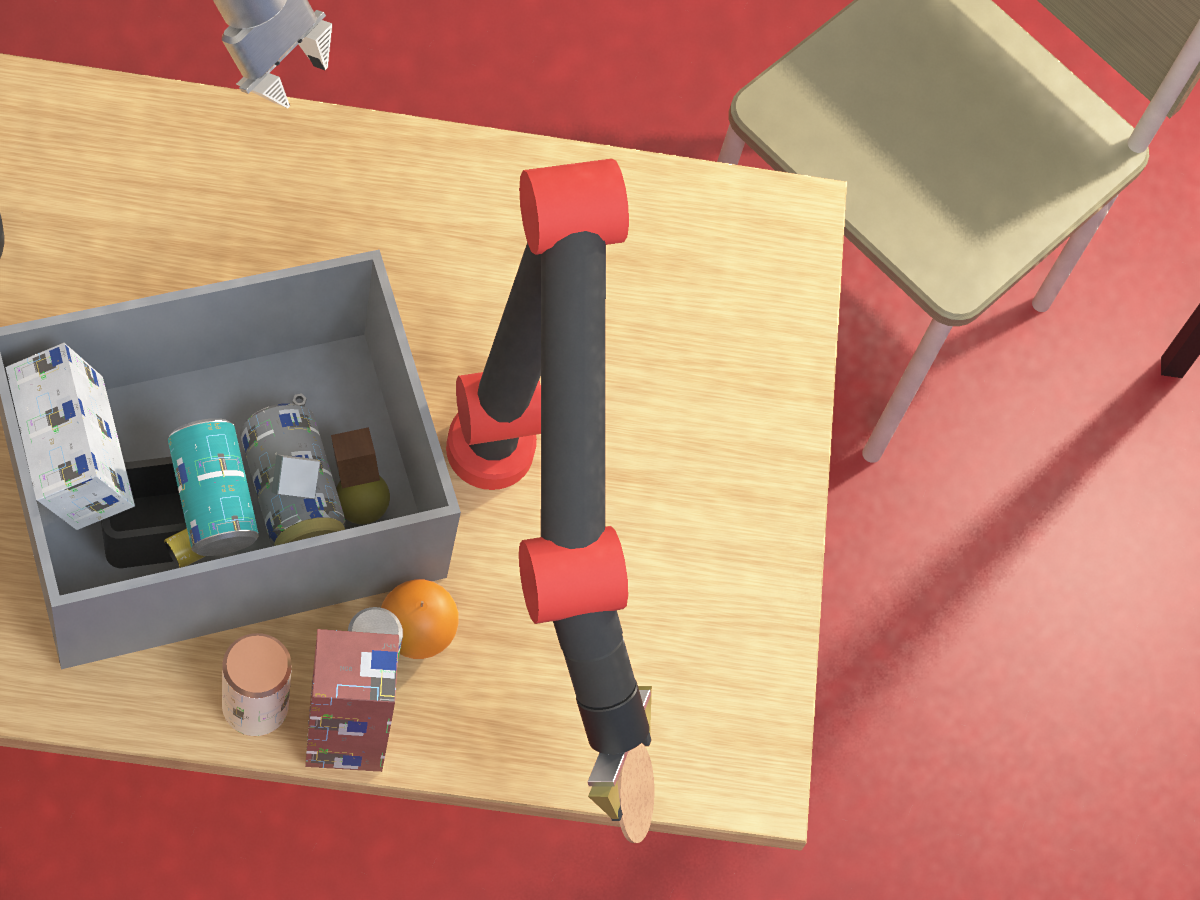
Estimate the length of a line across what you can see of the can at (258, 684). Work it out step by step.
True size ≈ 6.4 cm
Endpoints: (222, 684), (289, 684)
Size in pixels = 289 - 222 = 67 px
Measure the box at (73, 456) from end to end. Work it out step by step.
True size ≈ 17.4 cm
Endpoints: (47, 349), (90, 523)
Size in pixels = sqrt((90 - 47)^2 + (523 - 349)^2) = 179 px
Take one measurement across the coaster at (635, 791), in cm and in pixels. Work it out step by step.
True size ≈ 8.3 cm
Endpoints: (635, 748), (635, 842)
Size in pixels = 842 - 748 = 94 px
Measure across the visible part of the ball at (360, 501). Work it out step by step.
True size ≈ 4.9 cm
Endpoints: (341, 504), (389, 497)
Size in pixels = sqrt((389 - 341)^2 + (504 - 497)^2) = 49 px
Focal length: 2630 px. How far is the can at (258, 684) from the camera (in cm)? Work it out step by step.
Distance from the camera = focal length * true size / size in pixels = 2630 * 6.4 / 67 = 251.2 cm
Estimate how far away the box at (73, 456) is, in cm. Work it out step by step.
Distance from the camera = focal length * true size / size in pixels = 2630 * 17.4 / 179 = 255.7 cm
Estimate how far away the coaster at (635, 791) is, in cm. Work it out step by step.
Distance from the camera = focal length * true size / size in pixels = 2630 * 8.3 / 94 = 232.2 cm
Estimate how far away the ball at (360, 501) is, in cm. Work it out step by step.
Distance from the camera = focal length * true size / size in pixels = 2630 * 4.9 / 49 = 263.0 cm
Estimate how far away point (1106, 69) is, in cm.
415.8
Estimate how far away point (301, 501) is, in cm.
263.2
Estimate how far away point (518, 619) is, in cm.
270.7
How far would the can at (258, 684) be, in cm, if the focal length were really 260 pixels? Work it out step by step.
Distance from the camera = focal length * true size / size in pixels = 260 * 6.4 / 67 = 24.8 cm
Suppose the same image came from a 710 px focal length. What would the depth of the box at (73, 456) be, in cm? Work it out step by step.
Distance from the camera = focal length * true size / size in pixels = 710 * 17.4 / 179 = 69.0 cm
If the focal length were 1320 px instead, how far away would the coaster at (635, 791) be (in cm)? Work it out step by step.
Distance from the camera = focal length * true size / size in pixels = 1320 * 8.3 / 94 = 116.6 cm
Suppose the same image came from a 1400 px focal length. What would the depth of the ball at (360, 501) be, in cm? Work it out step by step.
Distance from the camera = focal length * true size / size in pixels = 1400 * 4.9 / 49 = 140.0 cm
